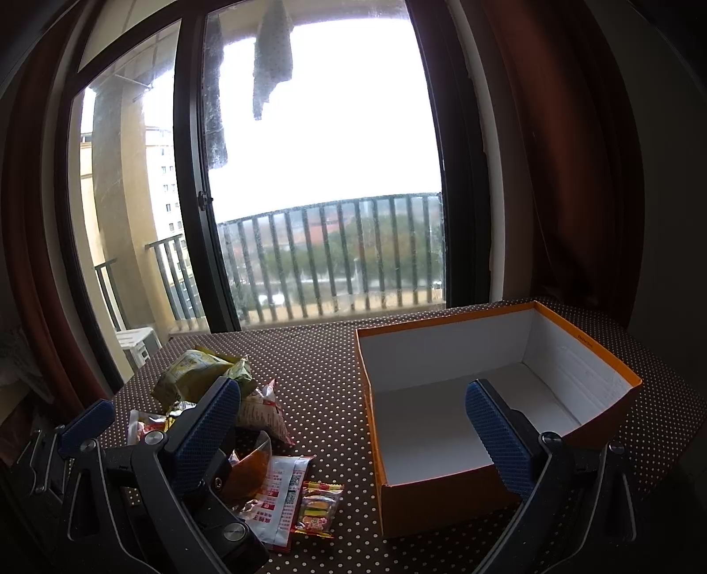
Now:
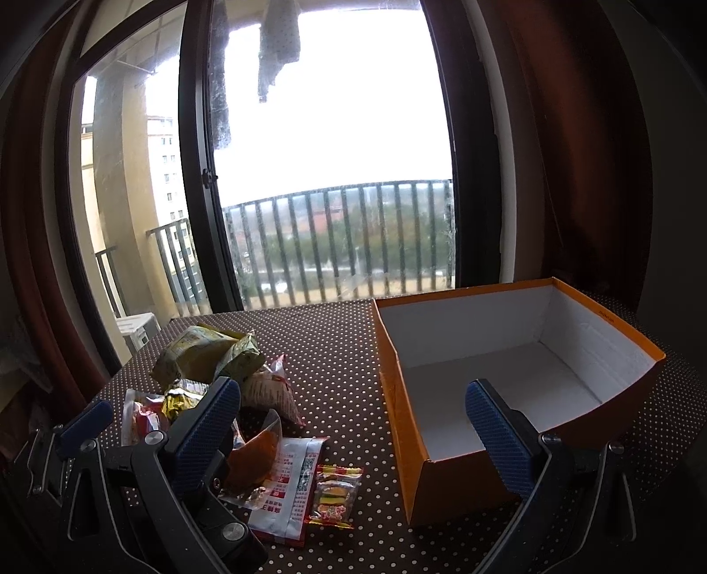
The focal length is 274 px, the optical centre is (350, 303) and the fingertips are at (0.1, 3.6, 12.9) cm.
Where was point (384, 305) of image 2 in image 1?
[365, 334]
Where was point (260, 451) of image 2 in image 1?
[252, 468]
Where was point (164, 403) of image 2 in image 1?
[166, 424]
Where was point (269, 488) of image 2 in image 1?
[260, 501]
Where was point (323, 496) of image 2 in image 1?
[307, 509]
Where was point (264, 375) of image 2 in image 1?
[256, 399]
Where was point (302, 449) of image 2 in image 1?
[290, 466]
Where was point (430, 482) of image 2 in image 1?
[392, 503]
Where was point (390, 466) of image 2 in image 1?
[369, 483]
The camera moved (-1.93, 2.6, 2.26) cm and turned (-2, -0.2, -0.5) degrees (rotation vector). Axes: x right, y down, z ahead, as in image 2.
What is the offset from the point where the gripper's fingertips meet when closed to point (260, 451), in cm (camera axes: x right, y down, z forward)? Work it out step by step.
In image 1: (252, 468)
Lens distortion: too large to triangulate
Depth ≈ 22.9 cm
Right of the camera ≈ -8.8 cm
Down from the camera ≈ 14.5 cm
From the fingertips = (right, down, depth) - fingertips = (-8.8, 14.5, 22.9) - (0.1, 3.6, 12.9) = (-8.9, 10.9, 10.0) cm
If I closed now, would that point be between the fingertips? no
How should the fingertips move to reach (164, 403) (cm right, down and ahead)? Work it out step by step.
In image 1: (166, 424)
Lens distortion: too large to triangulate
Depth ≈ 23.4 cm
Right of the camera ≈ -20.4 cm
Down from the camera ≈ 11.1 cm
From the fingertips = (right, down, depth) - fingertips = (-20.4, 11.1, 23.4) - (0.1, 3.6, 12.9) = (-20.5, 7.5, 10.5) cm
If I closed now, would that point be between the fingertips? no
